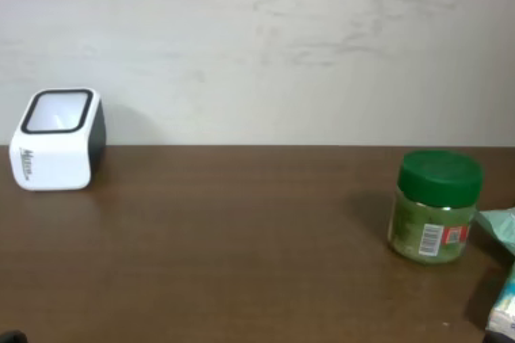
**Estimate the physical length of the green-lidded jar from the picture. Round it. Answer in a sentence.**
End to end, the green-lidded jar spans about 10 centimeters.

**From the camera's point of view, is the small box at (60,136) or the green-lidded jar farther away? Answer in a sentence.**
From the camera's viewpoint, the farther of the green-lidded jar and the small box at (60,136) is the small box.

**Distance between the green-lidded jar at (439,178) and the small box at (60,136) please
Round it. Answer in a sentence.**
distance from the green-lidded jar at (439,178) to the small box at (60,136) is roughly 40 centimeters

